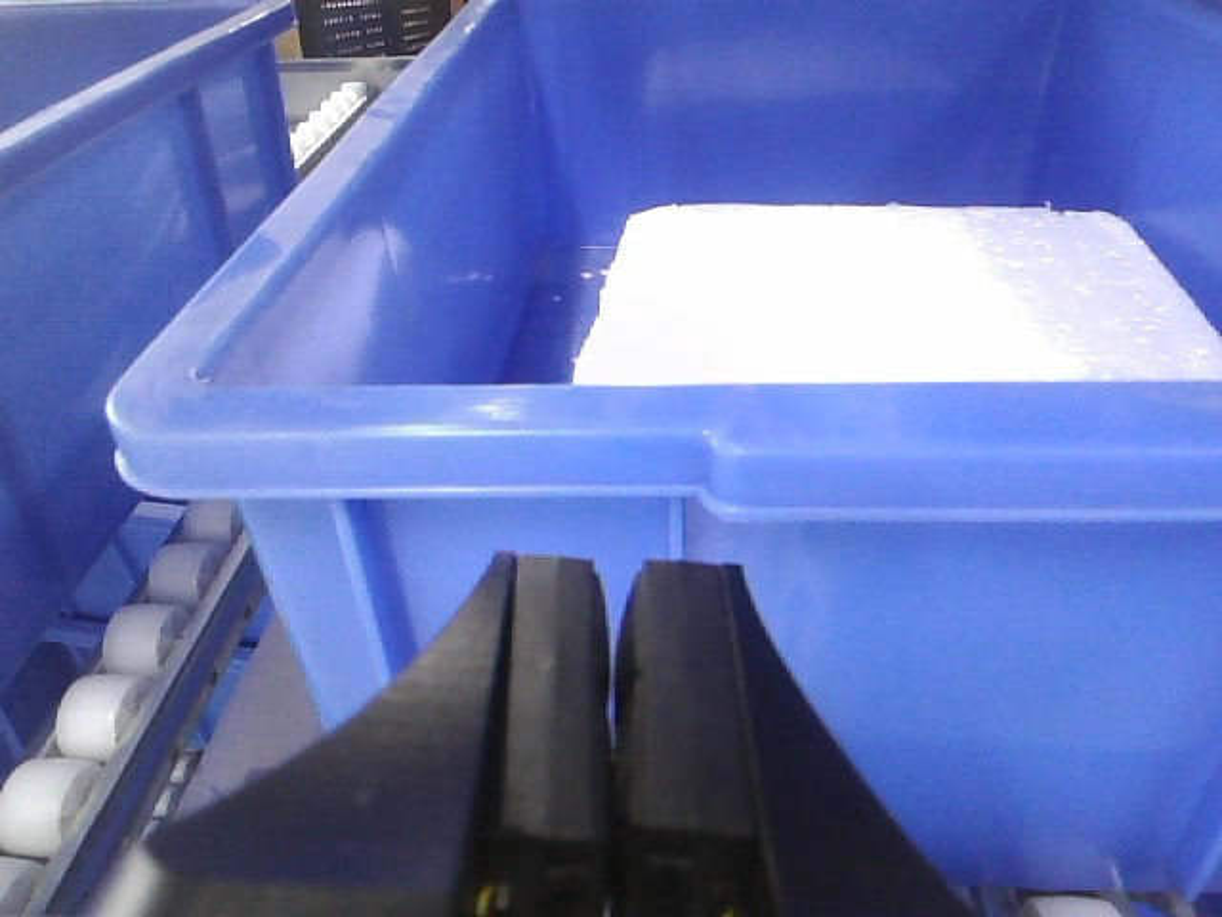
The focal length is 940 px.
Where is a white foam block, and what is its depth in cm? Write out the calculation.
Pixel: (898, 285)
Endpoints: (600, 295), (1188, 295)
Size in the image = 1188 − 600 = 588 px
True size ≈ 24.1 cm
Depth = focal length × true size / size in the image = 940 × 24.1 / 588 = 38.5 cm
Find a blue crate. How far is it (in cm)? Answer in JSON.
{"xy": [669, 438], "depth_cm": 16.0}
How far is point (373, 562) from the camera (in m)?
0.20
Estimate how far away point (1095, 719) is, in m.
0.21
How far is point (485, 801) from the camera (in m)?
0.07
